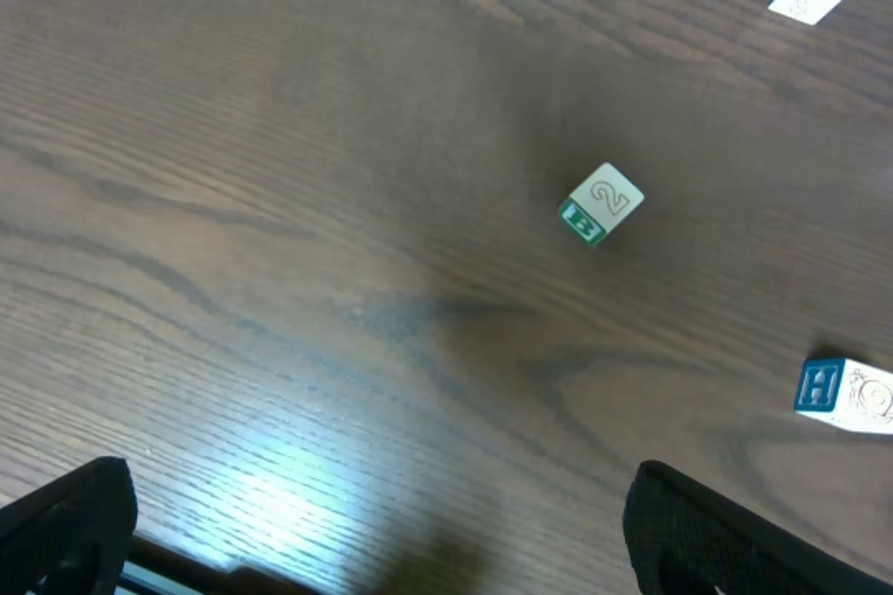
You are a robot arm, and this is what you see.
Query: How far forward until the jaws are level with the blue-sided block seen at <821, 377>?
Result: Approximately 16.9cm.
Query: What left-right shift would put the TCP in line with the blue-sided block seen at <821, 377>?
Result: Close to 24.2cm right.
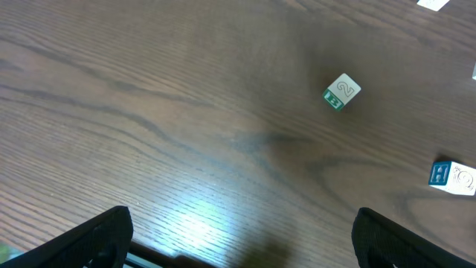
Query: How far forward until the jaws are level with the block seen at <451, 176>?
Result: Approximately 15.1cm.
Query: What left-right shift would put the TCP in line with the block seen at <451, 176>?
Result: Close to 24.0cm right.
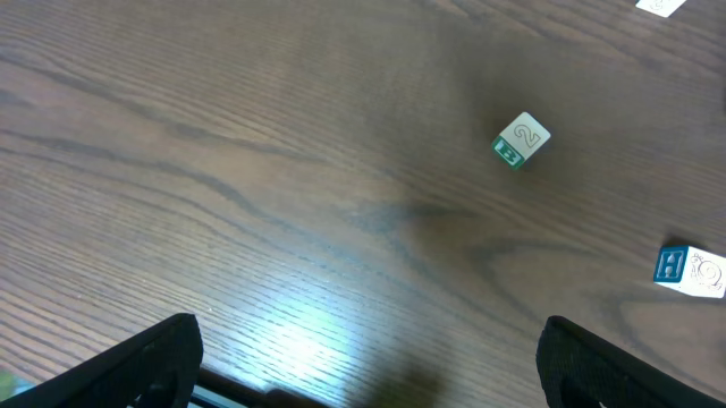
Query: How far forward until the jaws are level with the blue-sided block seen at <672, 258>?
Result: Approximately 16.9cm.
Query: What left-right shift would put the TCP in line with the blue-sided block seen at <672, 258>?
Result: Close to 24.2cm right.
